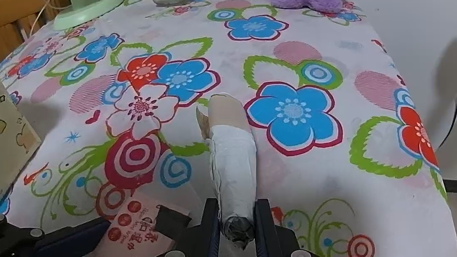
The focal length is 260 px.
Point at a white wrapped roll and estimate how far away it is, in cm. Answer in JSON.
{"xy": [234, 157], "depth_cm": 12.9}
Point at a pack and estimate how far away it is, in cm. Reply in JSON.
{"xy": [133, 228], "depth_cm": 13.5}
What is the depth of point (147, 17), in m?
0.378
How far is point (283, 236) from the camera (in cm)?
9.4
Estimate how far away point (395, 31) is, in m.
0.481
